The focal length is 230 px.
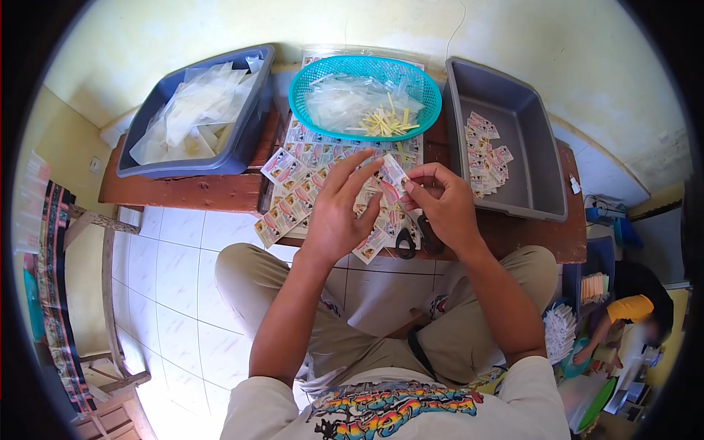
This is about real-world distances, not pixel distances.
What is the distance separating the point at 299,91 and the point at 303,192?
0.232m

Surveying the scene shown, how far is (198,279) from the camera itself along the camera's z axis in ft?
2.495

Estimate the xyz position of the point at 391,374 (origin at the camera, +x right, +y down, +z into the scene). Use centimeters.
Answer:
(6.9, 27.9, 36.1)

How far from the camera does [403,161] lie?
1.603 feet

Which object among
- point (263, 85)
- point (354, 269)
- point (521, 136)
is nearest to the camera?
point (263, 85)

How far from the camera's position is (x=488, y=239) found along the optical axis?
466 mm

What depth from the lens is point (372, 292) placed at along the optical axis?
75.1cm

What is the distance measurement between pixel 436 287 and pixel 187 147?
879mm

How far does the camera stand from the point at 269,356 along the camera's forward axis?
0.943ft

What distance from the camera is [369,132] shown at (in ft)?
1.445

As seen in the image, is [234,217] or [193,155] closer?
[193,155]

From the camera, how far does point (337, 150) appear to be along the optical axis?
49.3 cm

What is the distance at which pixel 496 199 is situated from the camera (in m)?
0.479

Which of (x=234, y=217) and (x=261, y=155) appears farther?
(x=234, y=217)

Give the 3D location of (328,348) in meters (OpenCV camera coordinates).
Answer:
(-0.053, 0.232, 0.391)

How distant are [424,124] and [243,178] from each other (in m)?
0.431

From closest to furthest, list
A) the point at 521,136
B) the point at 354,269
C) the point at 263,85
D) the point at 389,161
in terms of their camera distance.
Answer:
the point at 389,161 → the point at 263,85 → the point at 521,136 → the point at 354,269

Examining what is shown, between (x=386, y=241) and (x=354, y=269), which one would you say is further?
(x=354, y=269)

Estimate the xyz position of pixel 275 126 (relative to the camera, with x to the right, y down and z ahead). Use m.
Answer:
(-0.212, -0.272, 0.527)

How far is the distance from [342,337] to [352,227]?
0.266 m

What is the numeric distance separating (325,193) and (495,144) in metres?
0.514

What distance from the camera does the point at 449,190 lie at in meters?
0.286

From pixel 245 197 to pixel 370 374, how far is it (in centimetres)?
47.8
